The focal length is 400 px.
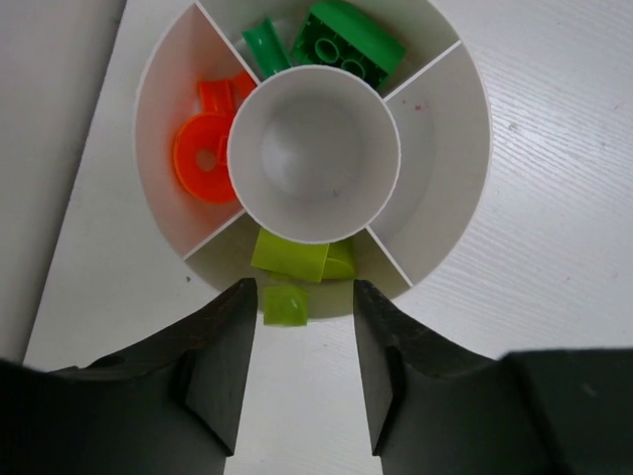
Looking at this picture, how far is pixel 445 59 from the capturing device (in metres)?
0.166

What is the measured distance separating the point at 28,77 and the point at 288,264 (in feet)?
0.688

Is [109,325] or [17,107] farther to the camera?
[109,325]

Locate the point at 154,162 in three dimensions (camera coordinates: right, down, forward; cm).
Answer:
(-7.2, -3.3, 17.5)

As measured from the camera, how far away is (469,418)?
4.4cm

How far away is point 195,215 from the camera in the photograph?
0.635 feet

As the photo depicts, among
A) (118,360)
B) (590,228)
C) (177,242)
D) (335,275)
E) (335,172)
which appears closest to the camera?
(118,360)

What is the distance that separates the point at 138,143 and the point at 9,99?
0.497 feet

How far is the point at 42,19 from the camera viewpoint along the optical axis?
23.4 centimetres

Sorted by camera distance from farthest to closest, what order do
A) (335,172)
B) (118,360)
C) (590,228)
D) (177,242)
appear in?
(590,228), (335,172), (177,242), (118,360)

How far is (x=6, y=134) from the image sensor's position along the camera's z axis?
24.9 cm

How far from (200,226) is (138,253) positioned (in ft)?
0.347

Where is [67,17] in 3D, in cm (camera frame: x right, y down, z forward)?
(-14.8, -13.1, 23.4)

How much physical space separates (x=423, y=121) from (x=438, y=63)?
54 millimetres

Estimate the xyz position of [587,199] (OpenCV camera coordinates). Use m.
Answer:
(0.183, -0.026, 0.264)

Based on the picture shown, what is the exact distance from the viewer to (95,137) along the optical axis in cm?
25.0

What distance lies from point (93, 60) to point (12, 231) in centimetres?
12.7

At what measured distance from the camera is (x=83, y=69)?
0.793 feet

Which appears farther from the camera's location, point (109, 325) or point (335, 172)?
point (109, 325)

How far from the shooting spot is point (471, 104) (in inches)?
6.62

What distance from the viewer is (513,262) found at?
27.4cm

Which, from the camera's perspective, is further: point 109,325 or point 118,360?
point 109,325
